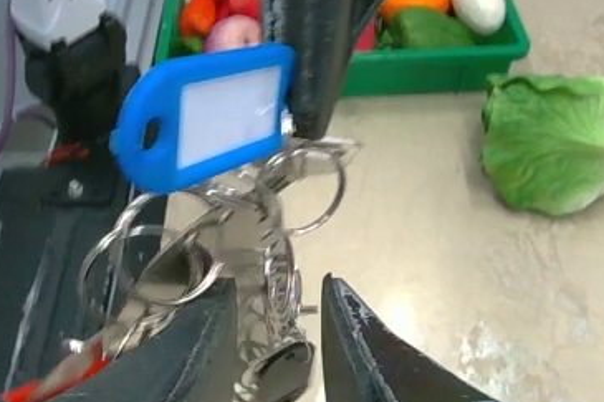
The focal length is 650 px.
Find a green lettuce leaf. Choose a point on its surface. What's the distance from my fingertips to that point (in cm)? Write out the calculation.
Where the fingertips would meet: pixel (274, 290), depth ≈ 14.9 cm
Green lettuce leaf: pixel (568, 139), depth ≈ 54.3 cm
Forward = object depth - fingertip depth = 54.3 - 14.9 = 39.4 cm
Right of the fingertips ≈ 24.2 cm
Down from the fingertips ≈ -7.8 cm
Straight-line distance = √(forward² + right² + down²) = √(39.4² + 24.2² + (-7.8)²) = 46.9 cm
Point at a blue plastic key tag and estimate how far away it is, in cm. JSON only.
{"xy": [199, 118], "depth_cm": 10.9}
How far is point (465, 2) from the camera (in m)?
0.673
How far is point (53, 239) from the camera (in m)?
0.588
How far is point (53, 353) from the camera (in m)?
0.519
